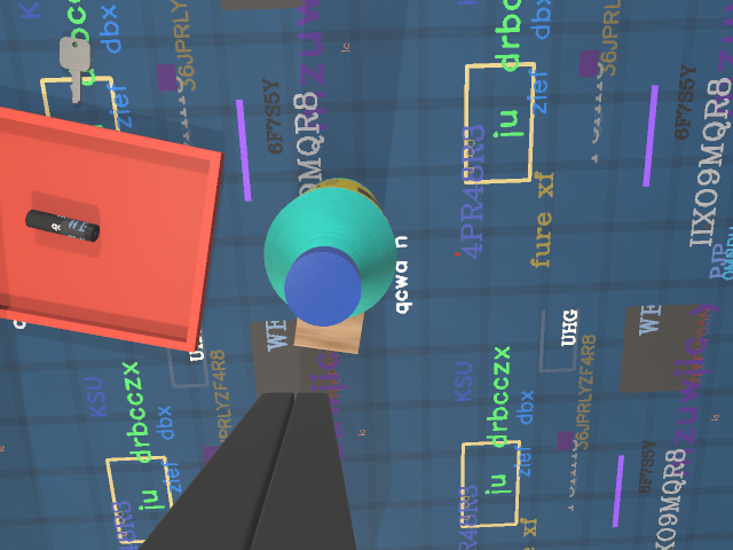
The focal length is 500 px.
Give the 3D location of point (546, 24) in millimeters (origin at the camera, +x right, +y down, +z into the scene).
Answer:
(136, -188, 377)

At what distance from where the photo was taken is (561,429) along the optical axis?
45.5 cm

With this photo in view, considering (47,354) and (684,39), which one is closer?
(684,39)

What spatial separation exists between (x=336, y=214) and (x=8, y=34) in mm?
322

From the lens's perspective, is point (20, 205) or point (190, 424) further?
point (190, 424)

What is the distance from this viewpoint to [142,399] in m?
0.439

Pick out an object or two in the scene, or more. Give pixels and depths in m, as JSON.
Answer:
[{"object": "bottle", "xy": [329, 269], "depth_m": 0.193}, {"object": "battery", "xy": [62, 225], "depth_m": 0.386}, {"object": "key", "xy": [76, 62], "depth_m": 0.373}, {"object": "tray", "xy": [133, 215], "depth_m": 0.400}]

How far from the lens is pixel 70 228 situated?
38.7 centimetres

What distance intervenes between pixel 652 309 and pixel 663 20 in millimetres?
229

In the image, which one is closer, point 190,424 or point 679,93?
point 679,93

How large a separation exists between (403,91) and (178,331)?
0.881 ft

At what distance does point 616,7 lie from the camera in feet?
1.232

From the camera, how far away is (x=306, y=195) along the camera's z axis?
251 millimetres

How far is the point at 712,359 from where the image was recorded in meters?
0.442

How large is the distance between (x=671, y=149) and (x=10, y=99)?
1.689 ft

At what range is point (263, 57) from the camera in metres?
0.378

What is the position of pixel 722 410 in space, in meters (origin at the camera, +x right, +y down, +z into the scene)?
(0.322, 0.123, 0.454)

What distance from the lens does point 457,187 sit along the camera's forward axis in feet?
1.323
